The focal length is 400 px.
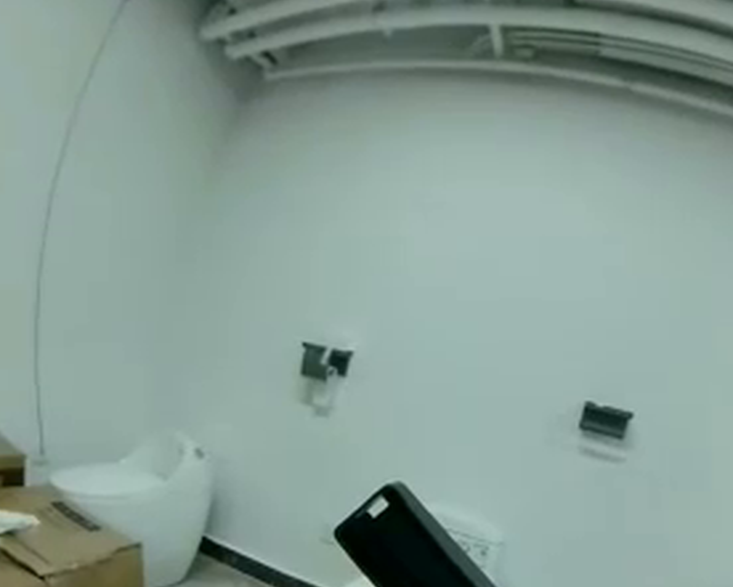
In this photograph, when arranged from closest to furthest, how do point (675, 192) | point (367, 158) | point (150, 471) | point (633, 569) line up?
point (633, 569), point (675, 192), point (150, 471), point (367, 158)

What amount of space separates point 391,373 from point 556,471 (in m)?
0.74

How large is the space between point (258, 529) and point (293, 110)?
2096mm

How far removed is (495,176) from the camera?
1.67 meters

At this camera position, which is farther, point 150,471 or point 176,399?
point 176,399

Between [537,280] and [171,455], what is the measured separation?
1637 millimetres

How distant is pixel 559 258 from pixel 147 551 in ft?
6.28

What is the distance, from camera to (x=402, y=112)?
1.98 meters

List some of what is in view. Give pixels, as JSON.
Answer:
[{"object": "nozzle", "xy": [428, 569]}]

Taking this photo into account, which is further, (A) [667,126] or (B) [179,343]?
(B) [179,343]

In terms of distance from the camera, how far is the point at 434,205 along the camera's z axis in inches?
68.48

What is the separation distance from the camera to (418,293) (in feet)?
5.38

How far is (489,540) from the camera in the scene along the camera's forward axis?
98.7 centimetres

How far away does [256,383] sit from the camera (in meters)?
1.85

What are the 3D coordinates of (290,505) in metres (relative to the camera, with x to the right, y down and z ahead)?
(-0.372, 0.873, 1.614)

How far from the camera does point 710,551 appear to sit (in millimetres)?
843

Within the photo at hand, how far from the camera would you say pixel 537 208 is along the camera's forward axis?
154.8 cm

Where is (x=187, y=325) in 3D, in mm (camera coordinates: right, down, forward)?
(-917, 124, 2150)
